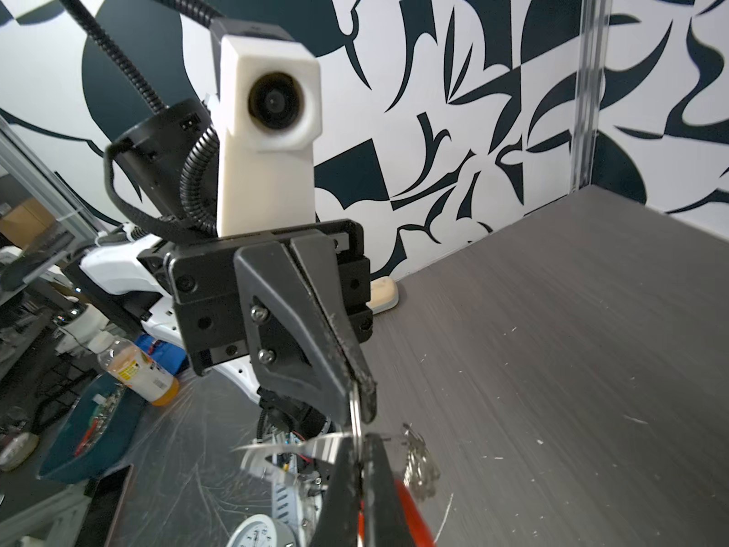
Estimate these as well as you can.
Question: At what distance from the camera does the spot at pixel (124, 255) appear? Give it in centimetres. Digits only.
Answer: 37.6

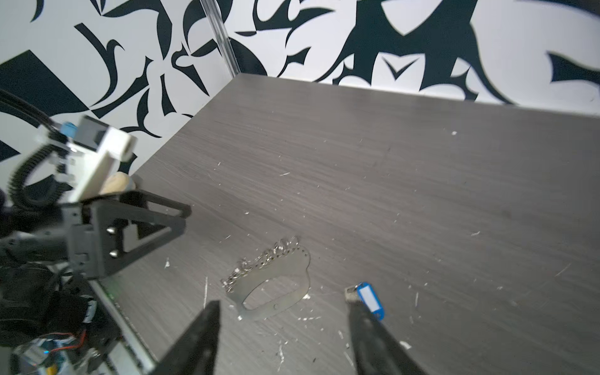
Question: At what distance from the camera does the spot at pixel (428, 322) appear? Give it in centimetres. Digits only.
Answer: 28.7

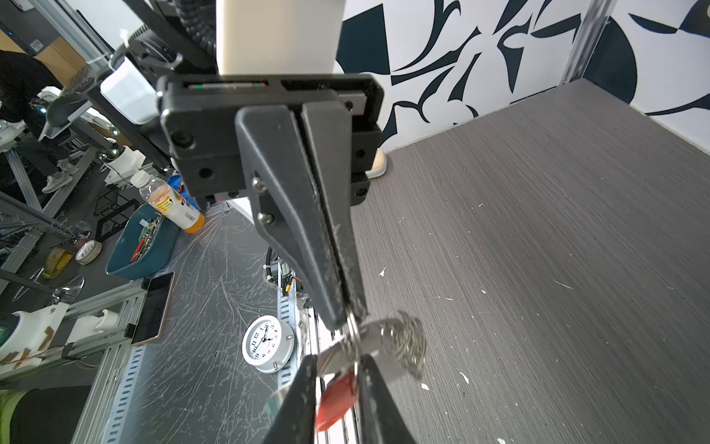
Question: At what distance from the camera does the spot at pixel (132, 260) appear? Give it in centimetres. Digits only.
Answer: 71.4

